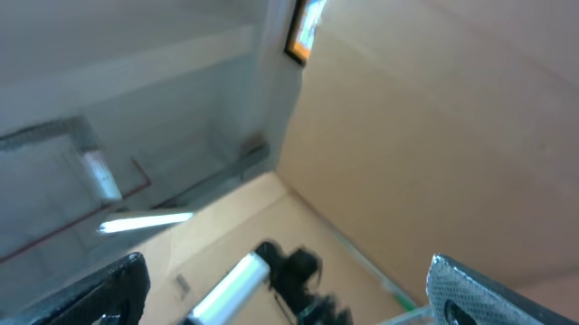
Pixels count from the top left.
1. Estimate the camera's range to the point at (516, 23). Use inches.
It's roughly 18.4 inches from the lens.
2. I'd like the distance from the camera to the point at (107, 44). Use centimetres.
Maybe 114.5 centimetres.
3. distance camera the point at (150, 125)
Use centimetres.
About 157.7 centimetres.
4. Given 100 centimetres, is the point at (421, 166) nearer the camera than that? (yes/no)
yes
